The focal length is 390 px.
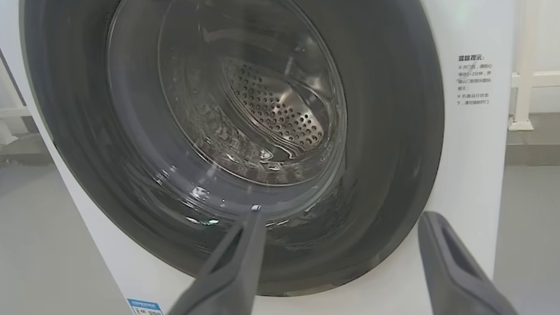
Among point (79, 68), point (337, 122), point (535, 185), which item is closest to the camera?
point (337, 122)

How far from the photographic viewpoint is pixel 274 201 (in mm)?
517

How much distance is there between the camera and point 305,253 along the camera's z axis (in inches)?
18.03

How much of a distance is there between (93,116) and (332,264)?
0.346 metres

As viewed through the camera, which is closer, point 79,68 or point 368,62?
point 368,62

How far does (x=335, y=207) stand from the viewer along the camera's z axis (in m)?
0.436

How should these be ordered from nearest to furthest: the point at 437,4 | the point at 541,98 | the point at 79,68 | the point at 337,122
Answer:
the point at 437,4
the point at 337,122
the point at 79,68
the point at 541,98

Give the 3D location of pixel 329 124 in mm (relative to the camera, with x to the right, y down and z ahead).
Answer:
(57, -38, 447)

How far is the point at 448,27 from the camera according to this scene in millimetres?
332

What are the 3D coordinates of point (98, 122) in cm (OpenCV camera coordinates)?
(-22.5, -4.2, 51.9)

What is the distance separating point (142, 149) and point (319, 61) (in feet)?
0.901

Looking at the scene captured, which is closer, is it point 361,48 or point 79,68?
point 361,48

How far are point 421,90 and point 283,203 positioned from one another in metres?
0.247

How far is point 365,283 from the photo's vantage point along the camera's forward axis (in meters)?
0.489

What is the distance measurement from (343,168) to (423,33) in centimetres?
16.9

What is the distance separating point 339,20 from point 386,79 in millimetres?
64

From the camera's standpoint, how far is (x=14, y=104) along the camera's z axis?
193.0 cm

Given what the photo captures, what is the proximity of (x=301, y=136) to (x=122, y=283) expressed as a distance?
433mm

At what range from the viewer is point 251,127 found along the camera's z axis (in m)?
0.515

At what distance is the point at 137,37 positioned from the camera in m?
0.488

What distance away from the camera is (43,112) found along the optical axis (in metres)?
0.520

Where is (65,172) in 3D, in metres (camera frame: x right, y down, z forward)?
(-0.307, 0.023, 0.598)
